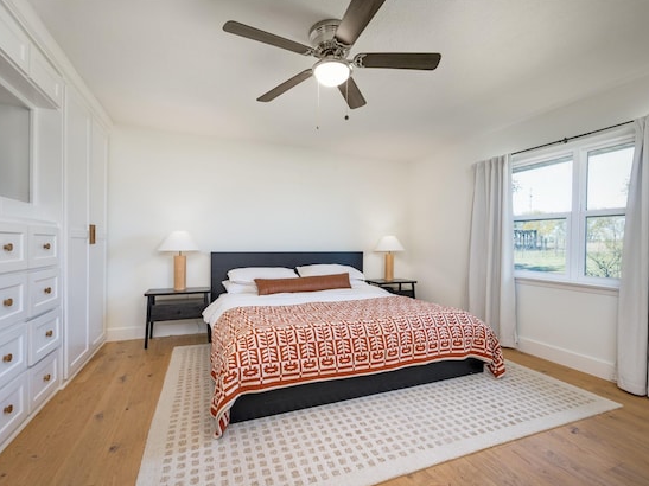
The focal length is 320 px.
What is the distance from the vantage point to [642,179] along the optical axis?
7.73 feet

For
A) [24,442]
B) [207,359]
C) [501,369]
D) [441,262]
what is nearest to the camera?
[24,442]

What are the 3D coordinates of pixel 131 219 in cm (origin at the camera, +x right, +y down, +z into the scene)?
(-222, -26, 369)

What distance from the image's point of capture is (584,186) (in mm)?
2858

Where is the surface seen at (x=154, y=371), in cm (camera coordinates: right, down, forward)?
(-148, 113, 278)

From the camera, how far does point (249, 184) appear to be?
4.15 meters

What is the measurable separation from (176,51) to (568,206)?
11.8 ft

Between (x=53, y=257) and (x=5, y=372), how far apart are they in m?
0.84

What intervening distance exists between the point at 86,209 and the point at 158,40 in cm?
166

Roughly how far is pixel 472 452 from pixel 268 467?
1.09m

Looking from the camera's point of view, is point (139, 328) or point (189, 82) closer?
point (189, 82)

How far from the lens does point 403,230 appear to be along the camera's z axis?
5.01 m

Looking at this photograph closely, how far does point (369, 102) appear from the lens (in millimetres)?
2960

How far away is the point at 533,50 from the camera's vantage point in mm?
2136

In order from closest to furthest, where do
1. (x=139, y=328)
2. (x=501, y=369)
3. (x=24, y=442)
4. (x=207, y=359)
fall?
(x=24, y=442) < (x=501, y=369) < (x=207, y=359) < (x=139, y=328)

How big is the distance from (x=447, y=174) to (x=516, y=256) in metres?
1.43

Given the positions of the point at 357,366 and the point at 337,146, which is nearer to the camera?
the point at 357,366

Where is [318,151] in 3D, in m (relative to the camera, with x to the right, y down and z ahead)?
(-0.08, -1.30, 4.48)

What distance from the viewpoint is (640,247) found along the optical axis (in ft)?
7.70

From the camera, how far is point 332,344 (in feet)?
7.01

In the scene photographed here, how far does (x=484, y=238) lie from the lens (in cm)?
365

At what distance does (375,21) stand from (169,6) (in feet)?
3.91

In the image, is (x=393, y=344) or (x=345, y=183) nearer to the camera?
(x=393, y=344)
